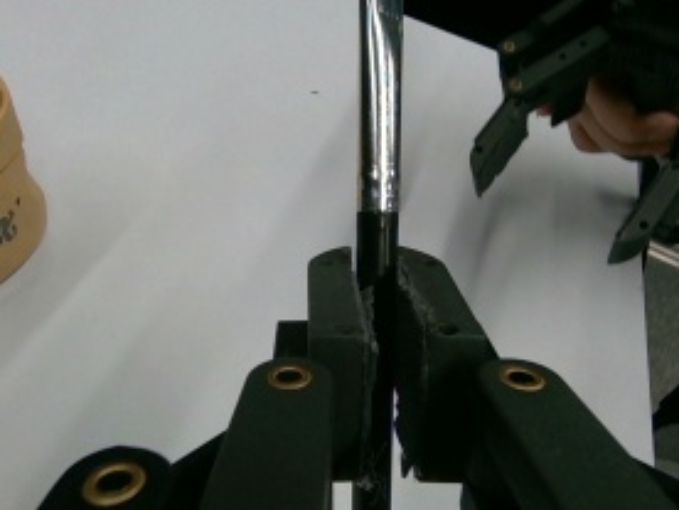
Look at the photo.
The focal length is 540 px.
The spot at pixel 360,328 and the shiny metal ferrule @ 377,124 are 3.7 centimeters apart.
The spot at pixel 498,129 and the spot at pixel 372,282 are 16.2 centimeters apart.
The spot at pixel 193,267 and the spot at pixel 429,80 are 24.6 centimeters apart.
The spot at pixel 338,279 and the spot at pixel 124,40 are 32.7 centimeters apart.
